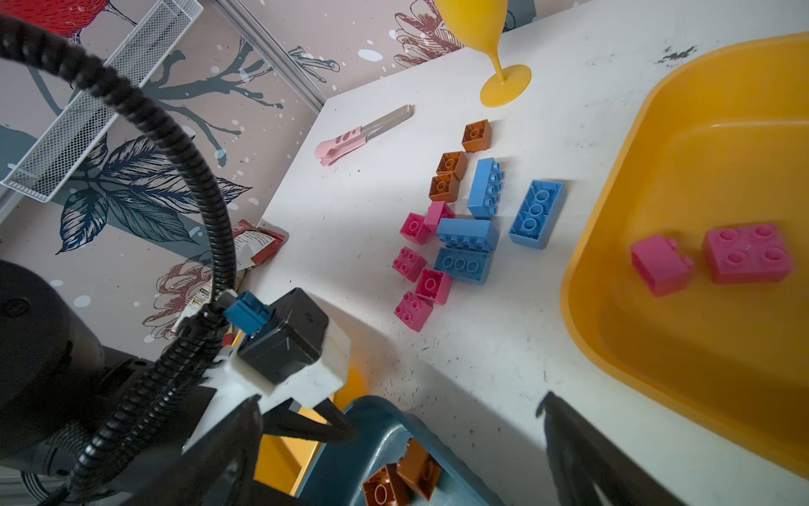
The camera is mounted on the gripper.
**Question:** Suppose the picture is spun 180°: on which side of the brown-orange studded plastic brick at (383, 487) does the pink brick at (661, 267) land, right or left?
A) left B) right
**Answer:** A) left

**Question:** Suppose the camera were aimed squarely at the brown-orange studded plastic brick at (383, 487). Which way, left or right, should it pan to center the blue brick at (540, 208)?
A) left B) right
**Answer:** B) right

**Question:** Say the pink brick at (661, 267) is blown leftward. Does it drift toward the middle or the edge of the image?
A) the edge B) the middle
**Answer:** B) the middle

**Question:** Would rotating the camera to the right push the blue brick at (540, 208) further from the centre of view?
A) yes B) no
**Answer:** B) no

